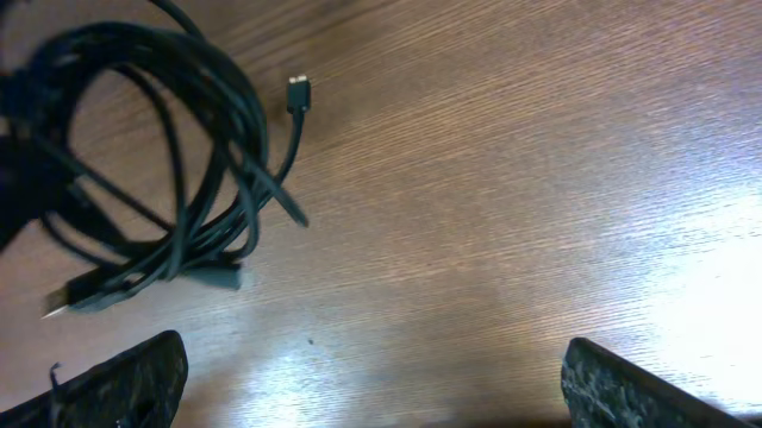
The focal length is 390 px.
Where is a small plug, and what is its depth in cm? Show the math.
Pixel: (300, 88)
Opposite edges: (298, 76), (298, 112)
Apparent span = 112 − 76 = 36 px
True span ≈ 2.5 cm
Distance = focal length × true span / apparent span = 390 × 2.5 / 36 = 27.1 cm
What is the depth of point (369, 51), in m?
0.256
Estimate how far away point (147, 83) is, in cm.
31.6
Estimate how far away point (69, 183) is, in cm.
20.0
